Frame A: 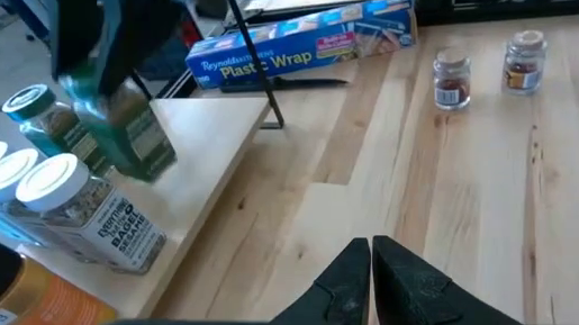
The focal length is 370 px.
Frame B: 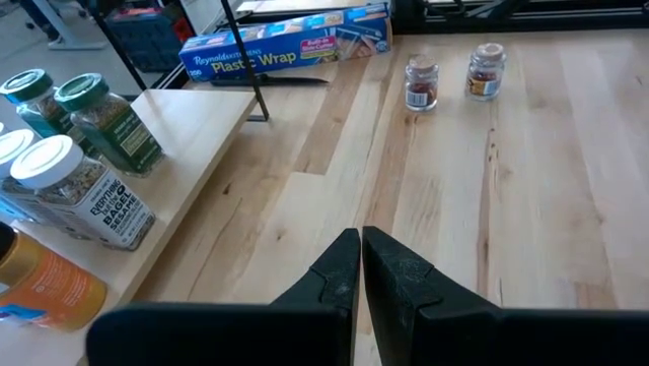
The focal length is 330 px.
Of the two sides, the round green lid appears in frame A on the left.
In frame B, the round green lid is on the left.
